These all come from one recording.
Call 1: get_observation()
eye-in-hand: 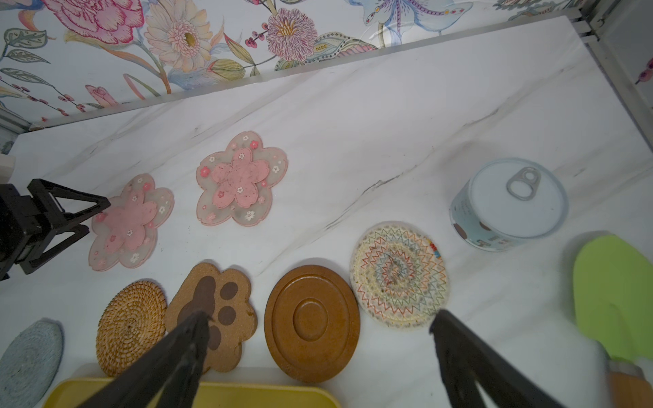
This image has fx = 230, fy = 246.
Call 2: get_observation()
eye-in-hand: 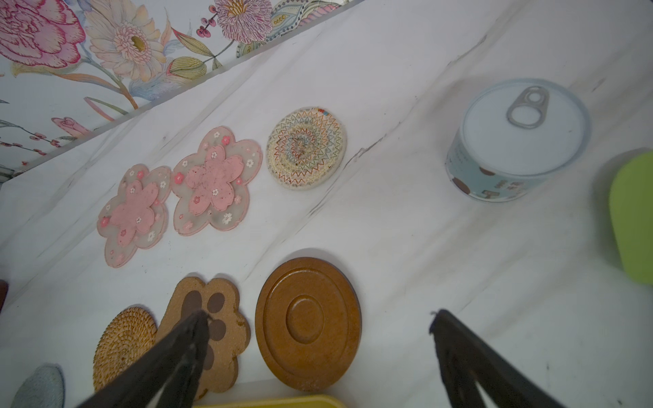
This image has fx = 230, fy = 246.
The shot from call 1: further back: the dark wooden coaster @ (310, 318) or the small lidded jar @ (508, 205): The dark wooden coaster
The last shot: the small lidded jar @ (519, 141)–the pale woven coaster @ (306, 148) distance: 19.8 cm
